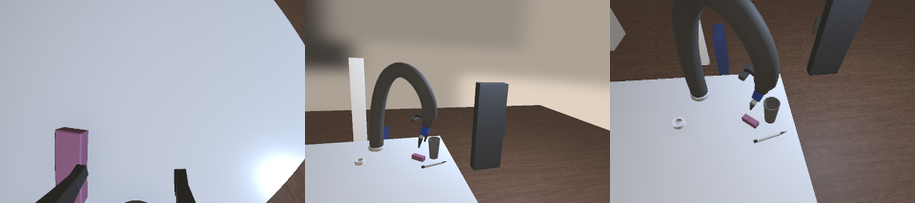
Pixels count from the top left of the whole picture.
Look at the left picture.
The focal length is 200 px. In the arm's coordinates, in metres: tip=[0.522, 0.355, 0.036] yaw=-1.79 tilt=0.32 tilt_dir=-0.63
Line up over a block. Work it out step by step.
Block: at (71, 156)
Spot straight below the gripper: (132, 152)
Gap right in the picture ≈ -0.055 m
Gap up in the picture ≈ 0.000 m
Picture right, in the arm's axes = (cos(yaw), sin(yaw)) = (cos(-1.79), sin(-1.79)) = (-0.217, -0.976)
Picture up, in the arm's axes = (-sin(yaw), cos(yaw)) = (0.976, -0.217)
Move = gap right × picture right + gap up × picture up = -0.055 × (-0.217, -0.976) + 0.000 × (0.976, -0.217) = (0.012, 0.054) m
New position = tip + move = (0.522, 0.355) + (0.012, 0.054) = (0.534, 0.409) m
Length of the move = √(0.012² + 0.054²) = 0.055 m
Lined up already (within 0.02 m)? 0.055 ≥ 0.02, so no
